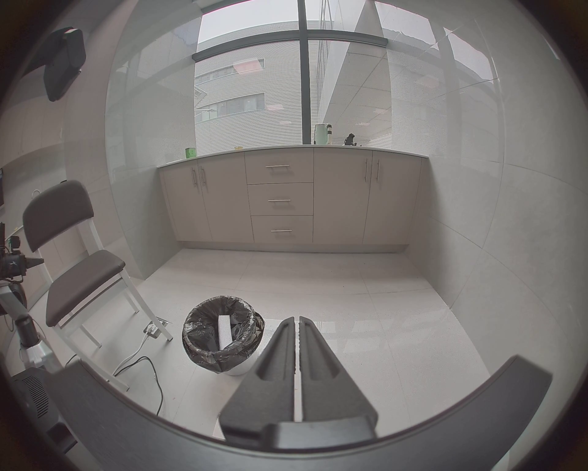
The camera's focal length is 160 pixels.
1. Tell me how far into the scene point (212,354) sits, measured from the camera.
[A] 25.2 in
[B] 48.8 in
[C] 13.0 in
C
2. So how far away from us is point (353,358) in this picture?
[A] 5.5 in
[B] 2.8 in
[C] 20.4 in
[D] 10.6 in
C
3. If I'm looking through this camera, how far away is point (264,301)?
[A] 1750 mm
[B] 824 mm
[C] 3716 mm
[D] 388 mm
B
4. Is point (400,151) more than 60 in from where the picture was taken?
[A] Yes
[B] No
B
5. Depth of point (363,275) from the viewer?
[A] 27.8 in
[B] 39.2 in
B
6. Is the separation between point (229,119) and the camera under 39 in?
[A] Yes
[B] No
B
